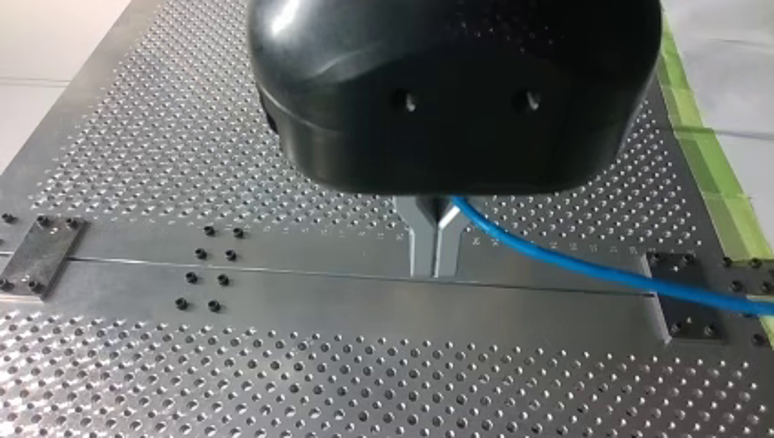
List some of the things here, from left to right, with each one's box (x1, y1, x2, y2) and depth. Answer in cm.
- metal plate: [0, 263, 774, 436], 48.6 cm
- green tape: [657, 18, 772, 259], 59.3 cm

